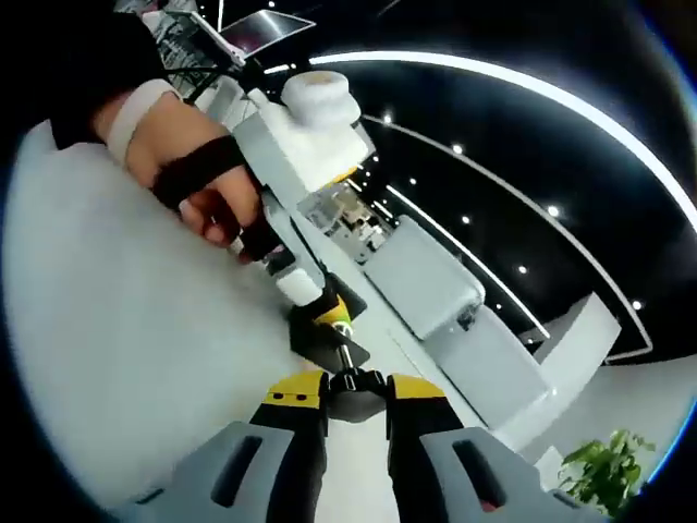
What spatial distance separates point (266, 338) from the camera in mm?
132

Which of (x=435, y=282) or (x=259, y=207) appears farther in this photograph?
(x=435, y=282)

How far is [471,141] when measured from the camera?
8.607 feet

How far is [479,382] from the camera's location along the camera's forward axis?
1.863 feet

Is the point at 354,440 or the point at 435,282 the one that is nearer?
the point at 354,440

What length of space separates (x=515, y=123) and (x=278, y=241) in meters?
2.974

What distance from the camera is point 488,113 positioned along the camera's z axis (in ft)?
6.684

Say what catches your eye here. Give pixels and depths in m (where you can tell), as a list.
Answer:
- knob (351, 384): 0.105 m
- desk (98, 360)

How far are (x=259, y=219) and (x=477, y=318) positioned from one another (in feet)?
2.356

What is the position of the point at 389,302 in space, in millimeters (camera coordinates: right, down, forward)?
(111, 144, 813)

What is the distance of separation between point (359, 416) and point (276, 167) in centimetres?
14.4

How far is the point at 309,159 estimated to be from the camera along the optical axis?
0.380 feet

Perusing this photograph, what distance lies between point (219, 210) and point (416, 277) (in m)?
0.708

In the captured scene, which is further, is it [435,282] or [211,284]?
[435,282]

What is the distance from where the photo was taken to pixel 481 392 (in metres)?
0.552

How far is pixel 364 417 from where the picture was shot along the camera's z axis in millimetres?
105

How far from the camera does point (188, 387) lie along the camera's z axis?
0.200ft

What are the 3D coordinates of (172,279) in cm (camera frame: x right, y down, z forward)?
(-9.8, 0.9, 9.2)
